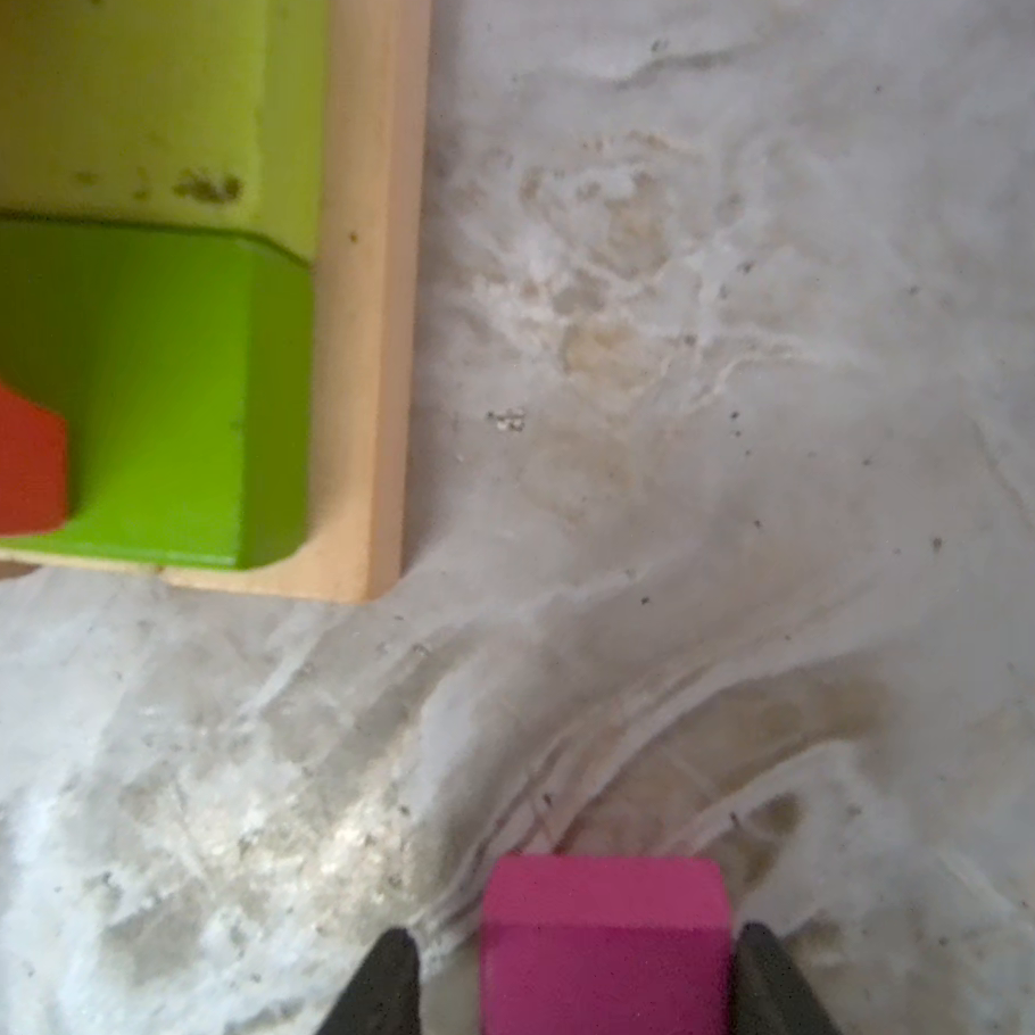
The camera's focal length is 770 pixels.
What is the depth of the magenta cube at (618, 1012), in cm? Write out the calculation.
Real size ≈ 2.8 cm
Edges: (480, 1010), (727, 1015)
Size in pixels = √((727 - 480)² + (1015 - 1010)²) = 247 px
Distance from the camera = focal length · real size / size in pixels = 770 · 2.8 / 247 = 8.7 cm
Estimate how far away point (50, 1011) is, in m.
0.111
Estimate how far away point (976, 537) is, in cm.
9.8
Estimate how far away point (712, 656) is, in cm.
10.2
